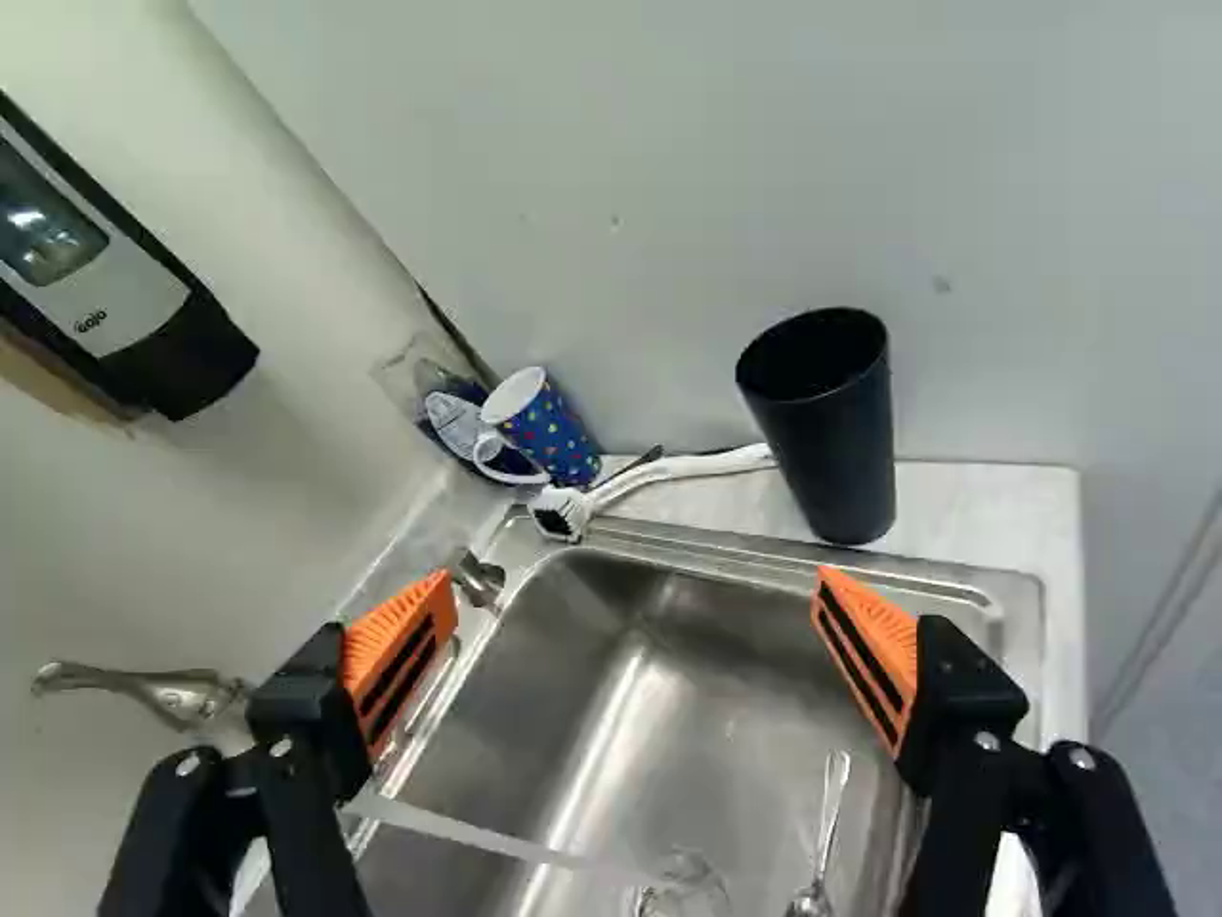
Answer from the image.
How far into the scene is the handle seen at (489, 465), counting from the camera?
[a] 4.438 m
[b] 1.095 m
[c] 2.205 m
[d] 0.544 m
[d] 0.544 m
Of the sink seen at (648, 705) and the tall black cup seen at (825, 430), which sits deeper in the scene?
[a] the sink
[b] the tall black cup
[a] the sink
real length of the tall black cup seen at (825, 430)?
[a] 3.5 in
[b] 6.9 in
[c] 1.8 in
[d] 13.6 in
[b] 6.9 in
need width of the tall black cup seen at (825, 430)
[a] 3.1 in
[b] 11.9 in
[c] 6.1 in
[a] 3.1 in
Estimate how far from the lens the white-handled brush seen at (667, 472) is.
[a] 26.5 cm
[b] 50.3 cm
[b] 50.3 cm
